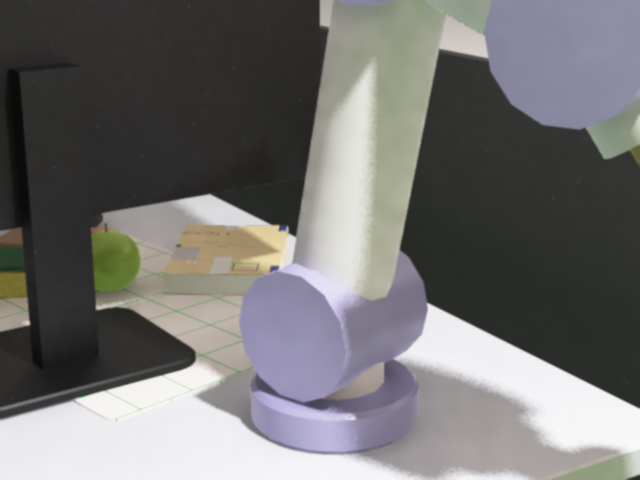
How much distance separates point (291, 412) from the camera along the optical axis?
913mm

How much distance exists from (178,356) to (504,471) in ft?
1.106

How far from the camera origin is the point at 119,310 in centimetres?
118.7

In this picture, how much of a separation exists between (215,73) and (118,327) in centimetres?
26.8

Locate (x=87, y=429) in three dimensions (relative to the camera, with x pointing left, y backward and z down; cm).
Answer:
(19.3, -95.7, 15.7)

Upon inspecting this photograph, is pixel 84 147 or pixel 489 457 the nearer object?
pixel 489 457

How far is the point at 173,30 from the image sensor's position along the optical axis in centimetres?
106.5

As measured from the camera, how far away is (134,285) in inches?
50.78

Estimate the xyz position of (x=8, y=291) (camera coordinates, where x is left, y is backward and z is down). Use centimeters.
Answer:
(33.7, -124.7, 5.6)

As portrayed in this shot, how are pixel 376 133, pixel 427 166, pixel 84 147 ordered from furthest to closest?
1. pixel 427 166
2. pixel 84 147
3. pixel 376 133

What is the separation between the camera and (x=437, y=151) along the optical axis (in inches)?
57.37

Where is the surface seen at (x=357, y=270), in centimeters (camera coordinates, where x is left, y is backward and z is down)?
(-2.9, -89.0, 2.4)

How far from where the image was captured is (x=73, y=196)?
3.339ft

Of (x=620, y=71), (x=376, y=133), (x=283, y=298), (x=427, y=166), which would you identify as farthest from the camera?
(x=427, y=166)

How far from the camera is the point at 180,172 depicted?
1.106 metres

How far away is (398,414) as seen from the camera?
92.5 centimetres

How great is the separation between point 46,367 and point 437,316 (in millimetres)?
405

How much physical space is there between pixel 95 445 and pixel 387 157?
13.08 inches

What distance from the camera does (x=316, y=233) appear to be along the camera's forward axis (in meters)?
0.888

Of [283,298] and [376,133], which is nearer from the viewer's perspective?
[376,133]

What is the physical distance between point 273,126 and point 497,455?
418 mm

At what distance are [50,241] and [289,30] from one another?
31.8cm
